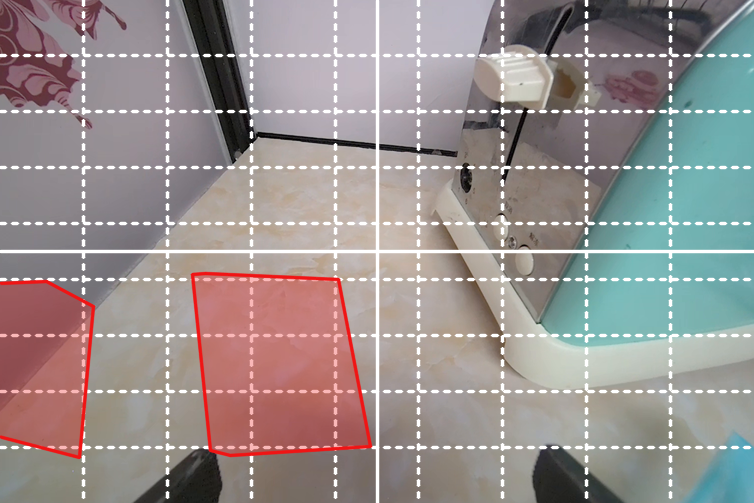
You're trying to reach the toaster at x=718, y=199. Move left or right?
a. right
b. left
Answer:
a
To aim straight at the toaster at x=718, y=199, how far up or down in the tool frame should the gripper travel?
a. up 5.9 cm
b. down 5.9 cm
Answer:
a
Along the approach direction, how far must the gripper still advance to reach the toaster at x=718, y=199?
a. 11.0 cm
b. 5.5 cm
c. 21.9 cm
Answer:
b
